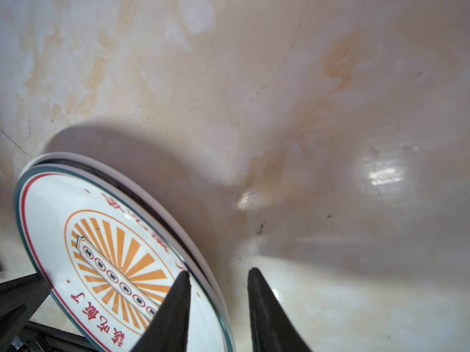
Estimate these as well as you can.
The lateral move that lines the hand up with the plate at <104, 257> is 0.085 m to the left.
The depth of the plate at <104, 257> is 0.148 m.
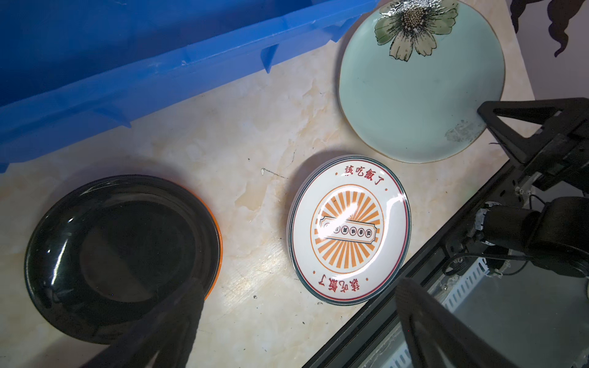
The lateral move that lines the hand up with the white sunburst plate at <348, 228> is 0.075 m to the right.
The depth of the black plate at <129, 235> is 0.206 m.
